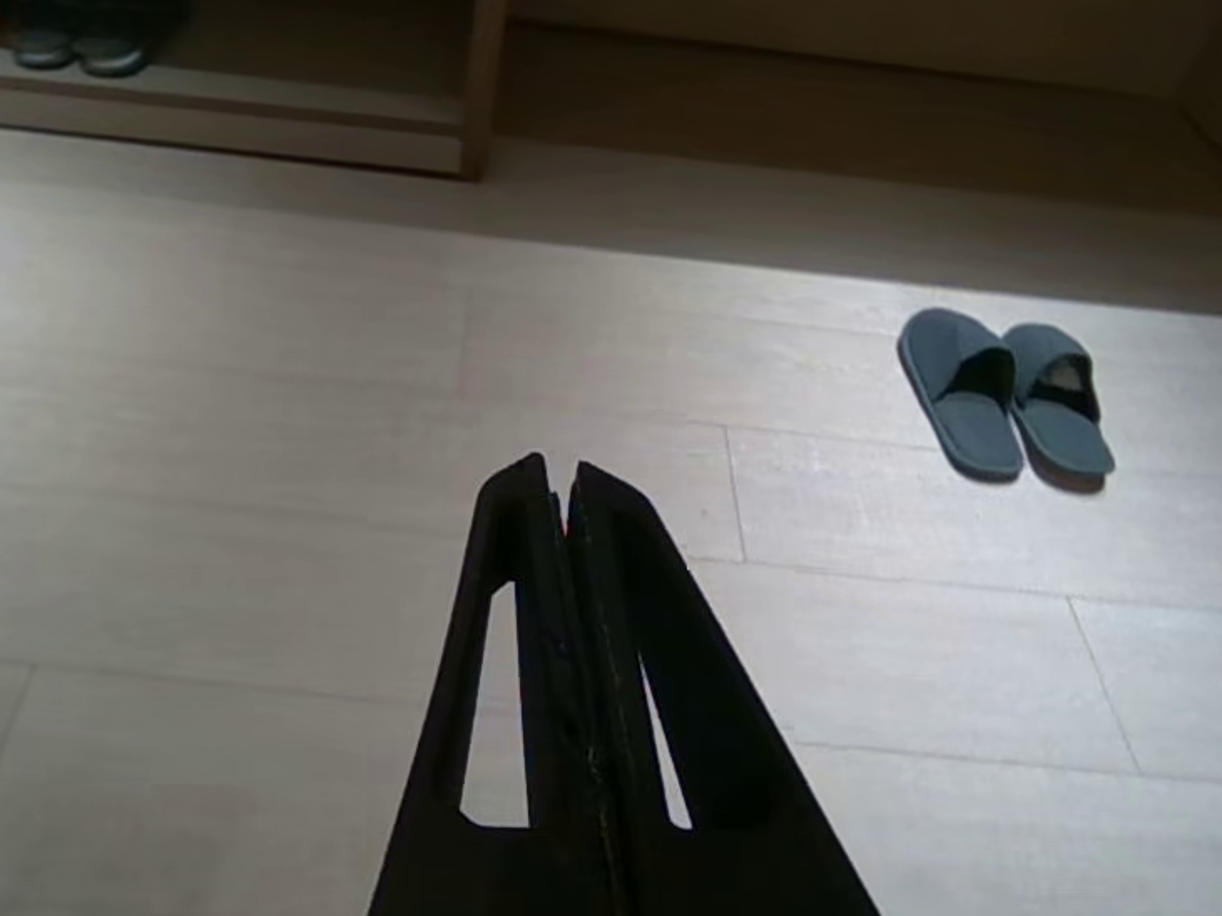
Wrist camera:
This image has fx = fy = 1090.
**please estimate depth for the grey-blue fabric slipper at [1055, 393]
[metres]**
1.201 m.

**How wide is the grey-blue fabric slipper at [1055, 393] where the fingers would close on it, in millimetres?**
92 mm.

